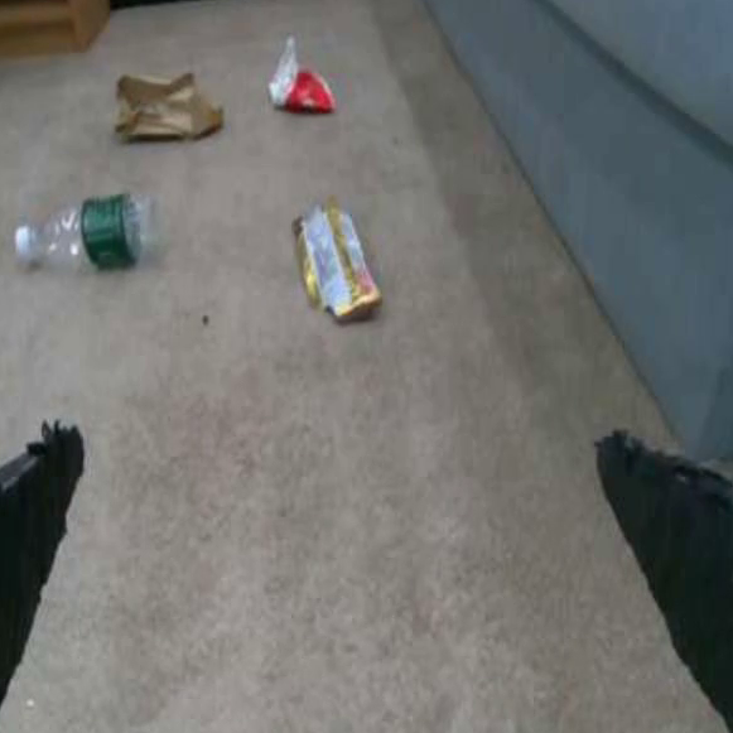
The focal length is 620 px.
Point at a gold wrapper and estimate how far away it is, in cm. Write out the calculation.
Location: (340, 284)
Edge pixels: (303, 277), (362, 254)
Apparent size = sqrt((362 - 303)**2 + (277 - 254)**2) = 63 px
Actual size ~ 7.0 cm
Distance = focal length * actual size / apparent size = 620 * 7.0 / 63 = 68.9 cm
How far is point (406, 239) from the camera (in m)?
0.778
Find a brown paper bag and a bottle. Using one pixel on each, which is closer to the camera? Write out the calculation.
Brown paper bag: at (159, 110), depth ~ 101.6 cm
Bottle: at (109, 234), depth ~ 74.0 cm
Comparison: 74.0 < 101.6
Closer to the camera: bottle
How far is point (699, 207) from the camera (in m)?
0.481
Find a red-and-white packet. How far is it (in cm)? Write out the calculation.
Location: (298, 91)
Edge pixels: (273, 103), (314, 72)
Apparent size = sqrt((314 - 273)**2 + (103 - 72)**2) = 51 px
Actual size ~ 9.0 cm
Distance = focal length * actual size / apparent size = 620 * 9.0 / 51 = 109.4 cm
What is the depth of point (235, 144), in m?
1.005
